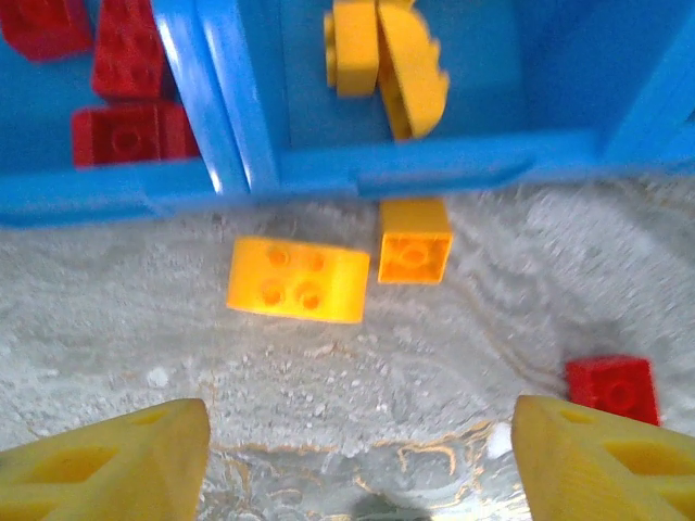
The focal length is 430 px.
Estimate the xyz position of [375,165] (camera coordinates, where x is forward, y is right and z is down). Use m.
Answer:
(0.167, 0.009, -0.037)

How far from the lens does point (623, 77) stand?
0.503 feet

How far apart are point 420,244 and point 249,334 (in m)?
0.097

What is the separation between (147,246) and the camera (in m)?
0.217

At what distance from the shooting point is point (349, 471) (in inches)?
8.42

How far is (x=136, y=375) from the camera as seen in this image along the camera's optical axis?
0.213 meters

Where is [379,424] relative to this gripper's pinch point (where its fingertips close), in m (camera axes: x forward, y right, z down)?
(0.123, 0.012, 0.048)

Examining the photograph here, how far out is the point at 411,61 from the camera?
191mm

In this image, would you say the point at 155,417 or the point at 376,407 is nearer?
the point at 155,417

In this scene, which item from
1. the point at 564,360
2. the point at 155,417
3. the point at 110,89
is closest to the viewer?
the point at 155,417

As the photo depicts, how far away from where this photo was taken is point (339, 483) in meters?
0.213

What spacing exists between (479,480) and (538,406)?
16.1cm

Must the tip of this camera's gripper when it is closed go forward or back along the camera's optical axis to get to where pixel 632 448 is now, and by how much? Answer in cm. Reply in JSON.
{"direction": "back", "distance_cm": 2.4}

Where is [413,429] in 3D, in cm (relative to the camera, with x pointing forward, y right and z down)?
(21.6, 3.1, 8.6)

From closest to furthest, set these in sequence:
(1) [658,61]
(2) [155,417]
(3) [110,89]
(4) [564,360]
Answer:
(2) [155,417], (1) [658,61], (3) [110,89], (4) [564,360]

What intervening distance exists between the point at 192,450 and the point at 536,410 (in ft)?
0.224

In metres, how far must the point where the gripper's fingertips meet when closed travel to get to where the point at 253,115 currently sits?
0.099

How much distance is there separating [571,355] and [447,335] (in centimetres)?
6.6

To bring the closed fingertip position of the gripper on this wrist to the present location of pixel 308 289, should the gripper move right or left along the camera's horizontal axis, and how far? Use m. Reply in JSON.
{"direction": "left", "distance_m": 0.020}

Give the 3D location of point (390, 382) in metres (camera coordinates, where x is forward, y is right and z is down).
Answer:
(0.217, 0.019, 0.062)

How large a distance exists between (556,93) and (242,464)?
0.771ft

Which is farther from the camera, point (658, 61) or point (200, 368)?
point (200, 368)

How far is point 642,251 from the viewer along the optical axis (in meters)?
0.226

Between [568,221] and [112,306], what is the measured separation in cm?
24.1

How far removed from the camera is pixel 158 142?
19.6 cm

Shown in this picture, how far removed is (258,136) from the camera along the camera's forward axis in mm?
144

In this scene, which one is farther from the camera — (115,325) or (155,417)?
(115,325)
